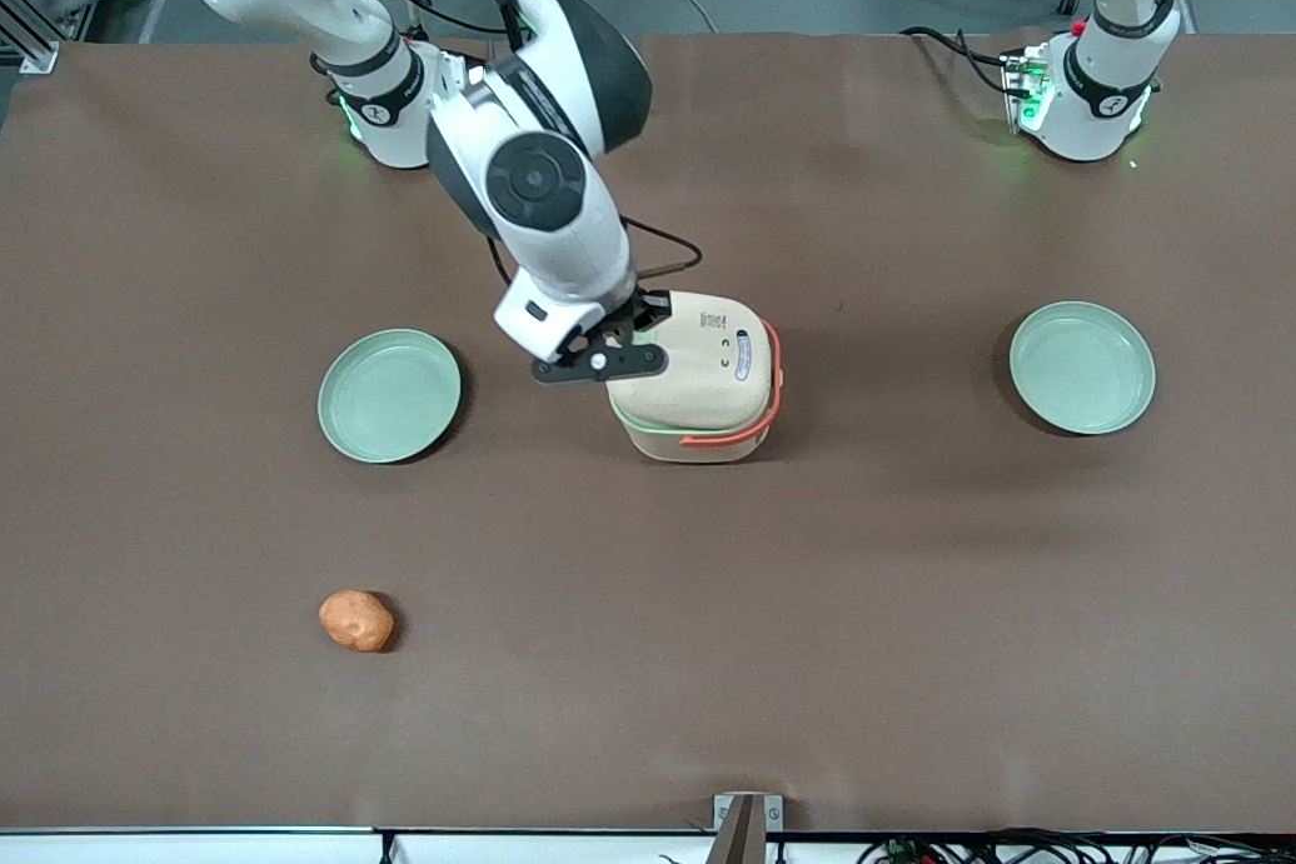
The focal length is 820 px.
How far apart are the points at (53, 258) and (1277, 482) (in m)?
1.793
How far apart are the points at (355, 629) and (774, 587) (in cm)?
51.3
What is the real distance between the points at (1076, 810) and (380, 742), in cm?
83.0
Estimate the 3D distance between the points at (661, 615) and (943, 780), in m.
0.390
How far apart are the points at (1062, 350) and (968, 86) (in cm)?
48.1
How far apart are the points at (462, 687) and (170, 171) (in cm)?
95.7
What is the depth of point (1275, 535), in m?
1.069
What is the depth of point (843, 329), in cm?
118.3
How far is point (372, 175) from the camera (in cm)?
129.6
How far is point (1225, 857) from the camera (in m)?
0.942
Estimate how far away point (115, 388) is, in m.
1.173
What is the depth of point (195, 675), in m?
1.037
